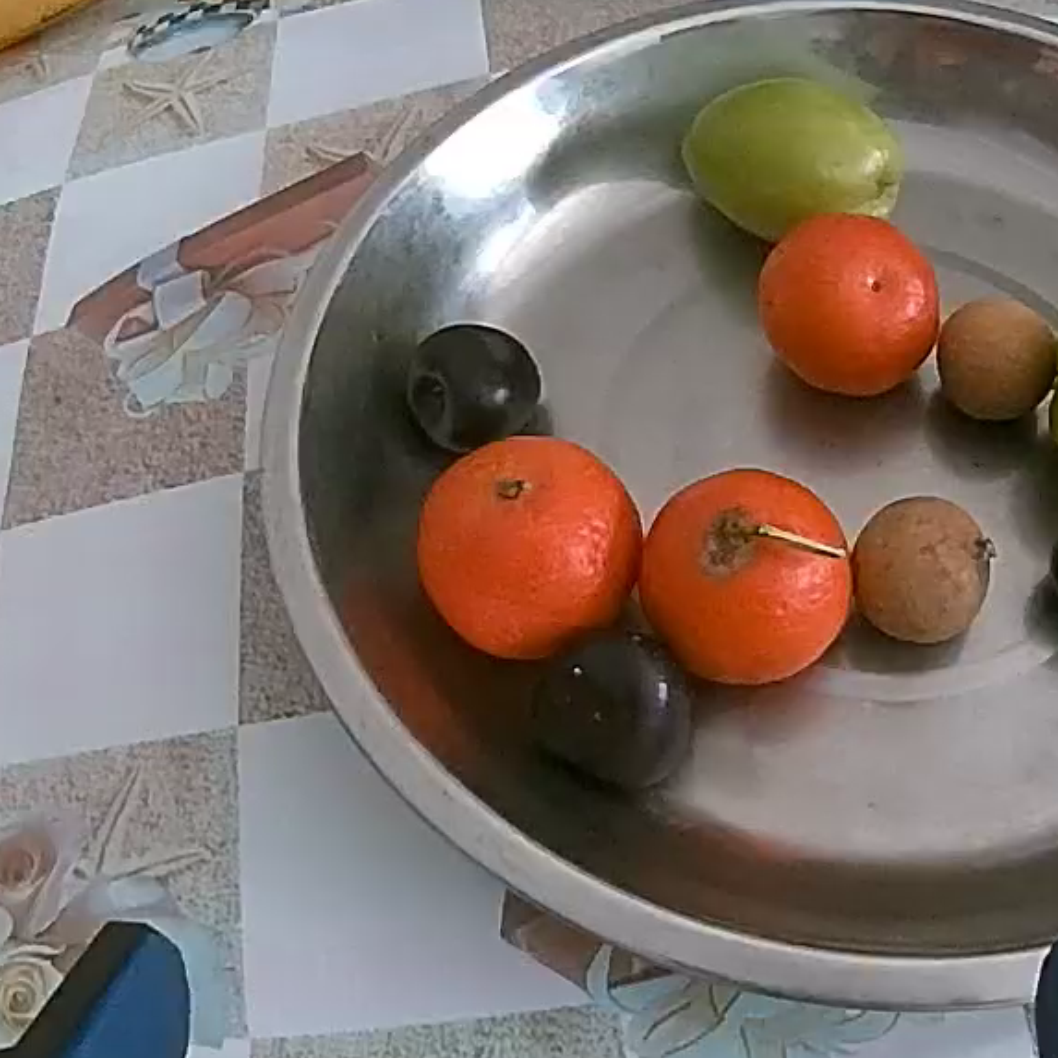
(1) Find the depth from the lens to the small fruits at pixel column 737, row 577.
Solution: 180 mm
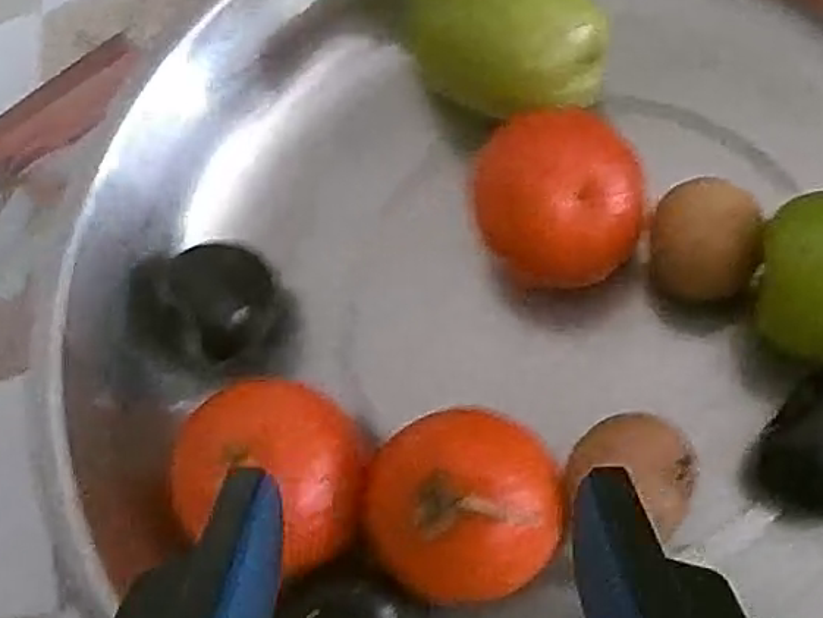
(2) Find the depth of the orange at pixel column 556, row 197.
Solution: 172 mm
